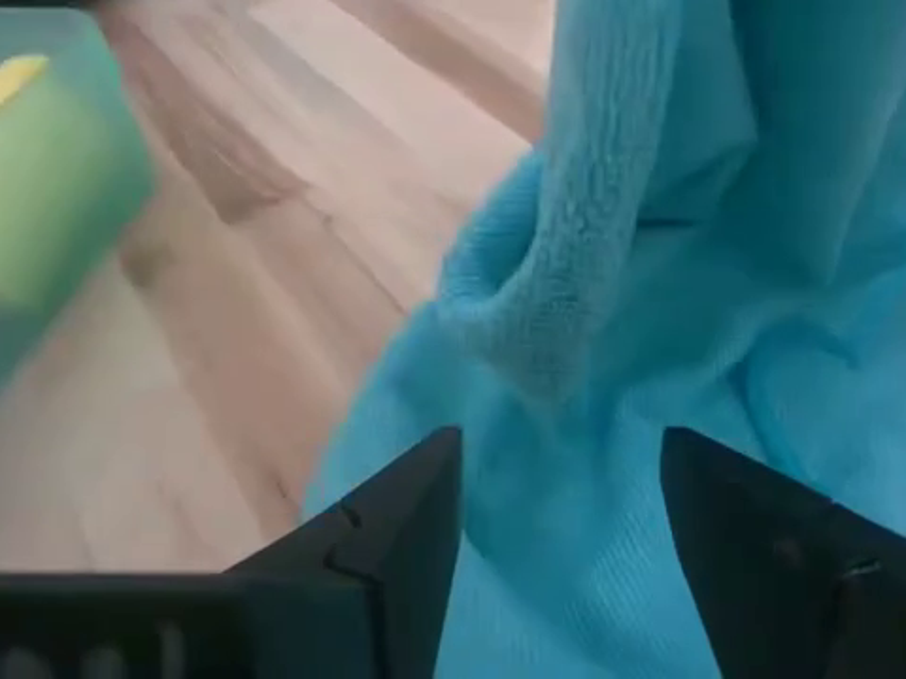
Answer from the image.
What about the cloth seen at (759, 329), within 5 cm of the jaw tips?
No

